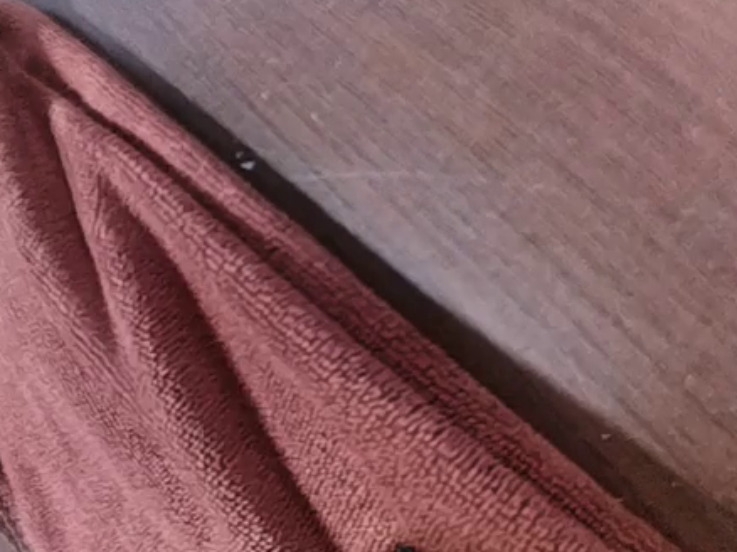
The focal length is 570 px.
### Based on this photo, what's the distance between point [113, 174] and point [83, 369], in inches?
roughly 2.0 inches

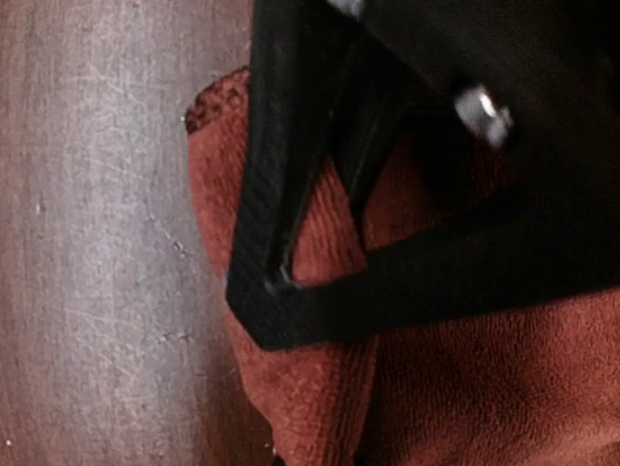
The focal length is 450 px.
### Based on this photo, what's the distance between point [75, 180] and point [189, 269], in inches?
roughly 1.5 inches

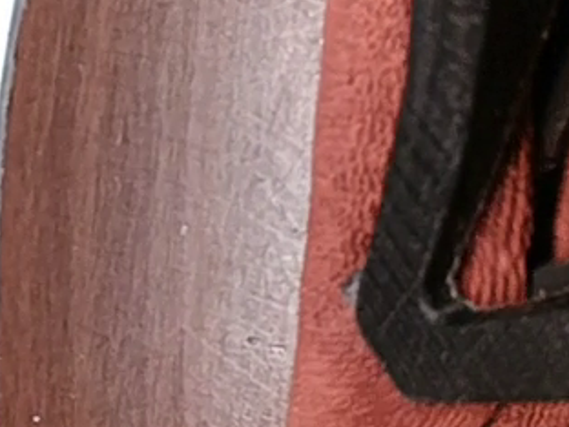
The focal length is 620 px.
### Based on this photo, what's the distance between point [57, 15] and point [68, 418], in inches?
roughly 3.5 inches

